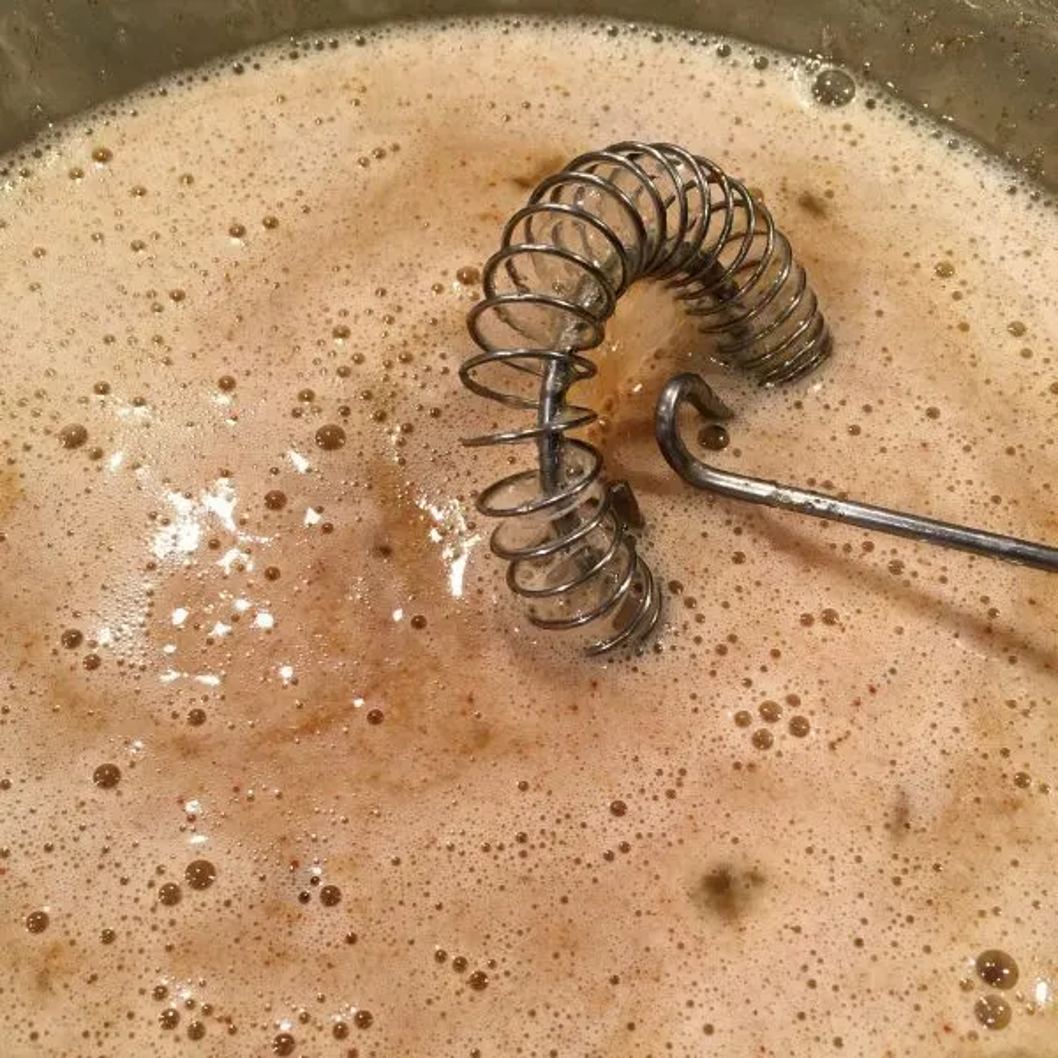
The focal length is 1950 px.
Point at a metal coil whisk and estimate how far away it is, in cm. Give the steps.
Pixel: (570, 320)
Opposite edges: (531, 619), (683, 150)
Apparent span = sqrt((683 - 531)**2 + (619 - 150)**2) = 493 px
Physical span ~ 6.3 cm
Distance = focal length * physical span / apparent span = 1950 * 6.3 / 493 = 24.9 cm
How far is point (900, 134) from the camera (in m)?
0.292
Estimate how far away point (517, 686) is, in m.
0.258
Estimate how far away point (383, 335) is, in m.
0.277
